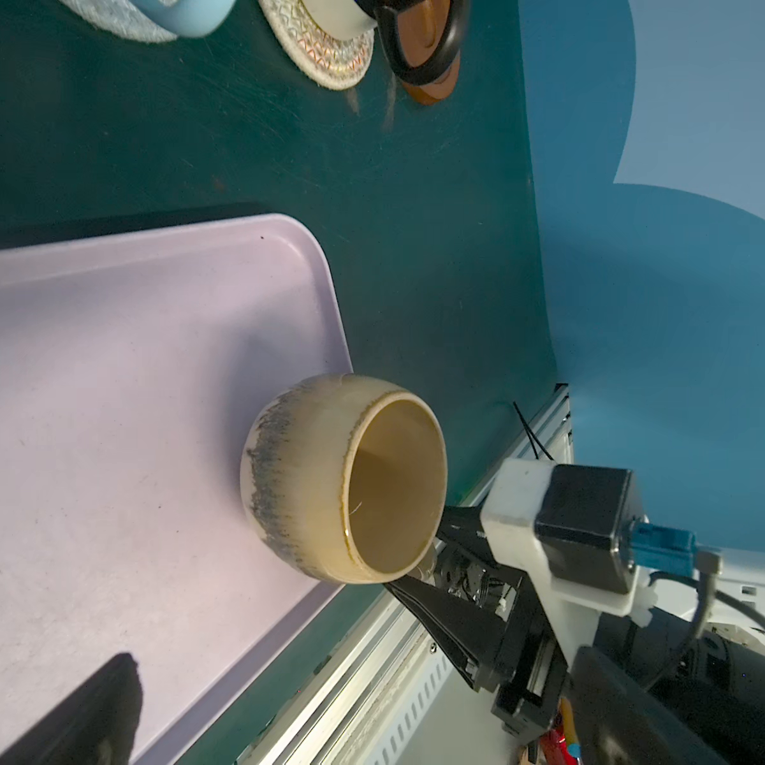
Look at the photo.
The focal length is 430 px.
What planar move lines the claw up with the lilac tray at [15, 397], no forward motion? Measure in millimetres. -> left 129 mm, up 19 mm
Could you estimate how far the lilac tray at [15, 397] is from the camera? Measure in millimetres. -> 165 mm
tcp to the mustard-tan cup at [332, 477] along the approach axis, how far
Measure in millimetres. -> 86 mm
